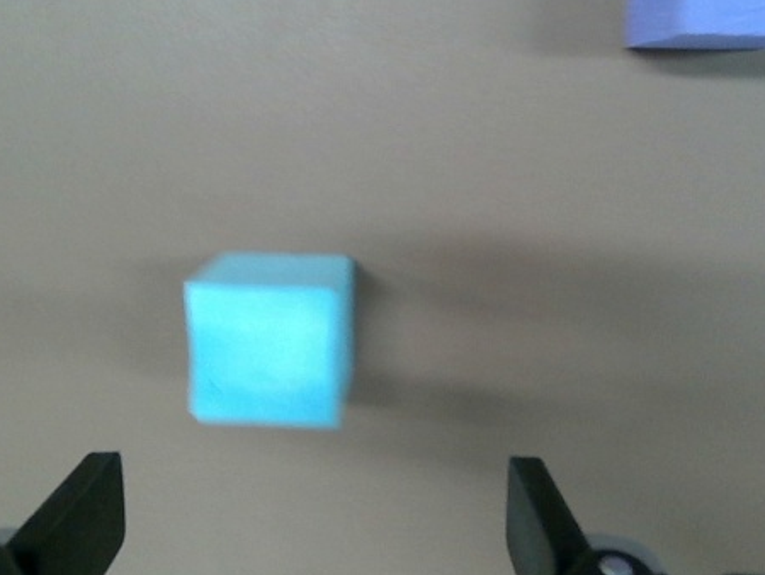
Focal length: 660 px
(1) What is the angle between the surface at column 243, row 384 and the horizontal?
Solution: 1 degree
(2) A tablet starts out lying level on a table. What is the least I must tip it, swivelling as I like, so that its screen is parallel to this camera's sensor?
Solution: 16 degrees
